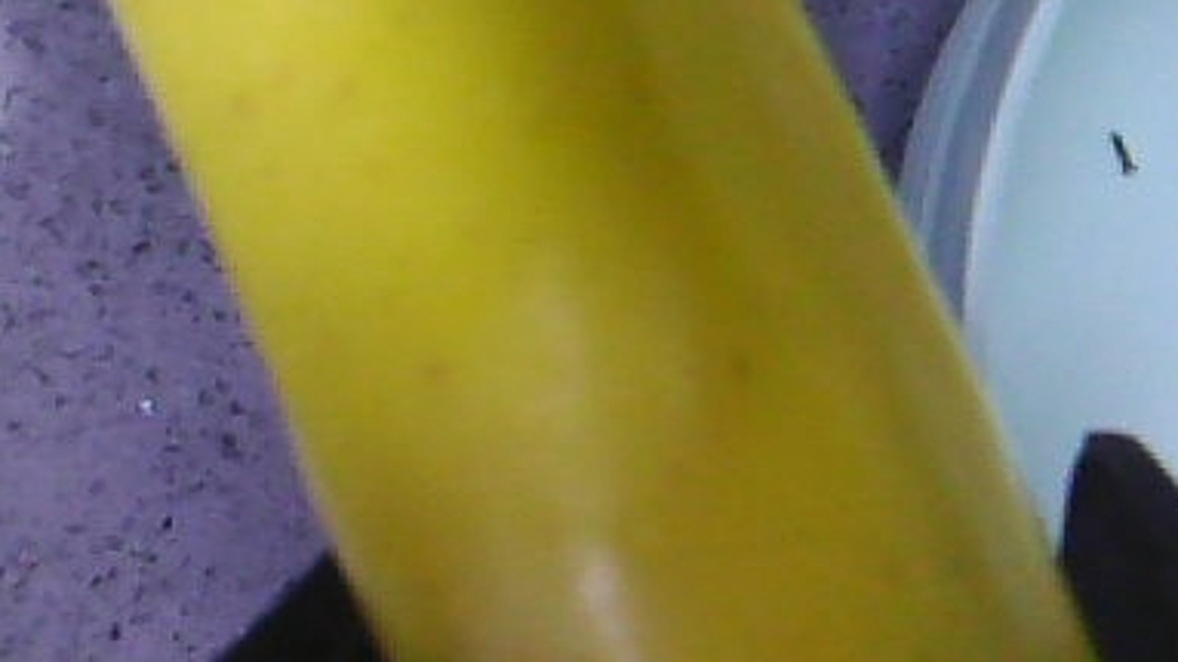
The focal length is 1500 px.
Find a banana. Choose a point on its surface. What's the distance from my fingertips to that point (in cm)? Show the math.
Where the fingertips would meet: pixel (752, 549), depth ≈ 11.7 cm
Banana: pixel (675, 503), depth ≈ 8.0 cm
Forward = object depth − fingertip depth = 8.0 − 11.7 = -3.7 cm
Right of the fingertips ≈ -0.4 cm
Down from the fingertips ≈ -1.3 cm
Straight-line distance = √(forward² + right² + down²) = √((-3.7)² + (-0.4)² + (-1.3)²) = 3.9 cm
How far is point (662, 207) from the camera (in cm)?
8.0
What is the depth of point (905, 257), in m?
0.094
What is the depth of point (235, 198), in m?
0.084
